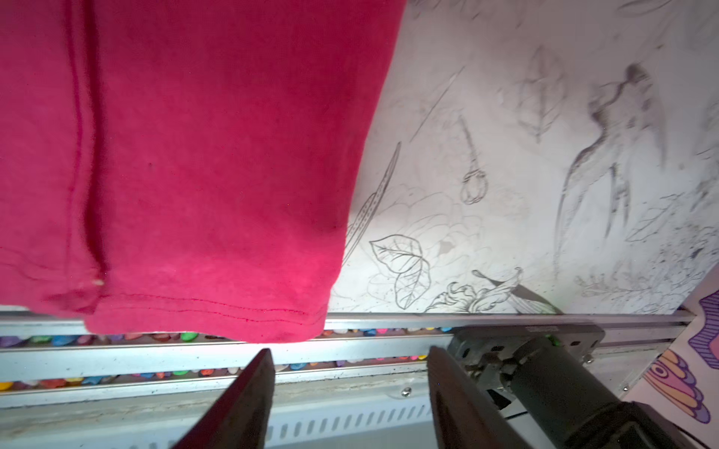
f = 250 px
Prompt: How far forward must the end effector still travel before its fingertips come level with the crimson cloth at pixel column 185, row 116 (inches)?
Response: Something like 1.7 in.

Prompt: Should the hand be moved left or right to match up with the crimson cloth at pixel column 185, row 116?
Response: My answer: left.

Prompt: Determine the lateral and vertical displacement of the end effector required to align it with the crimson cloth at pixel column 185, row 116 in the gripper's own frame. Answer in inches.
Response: Move 2.7 in to the left and 3.1 in up.

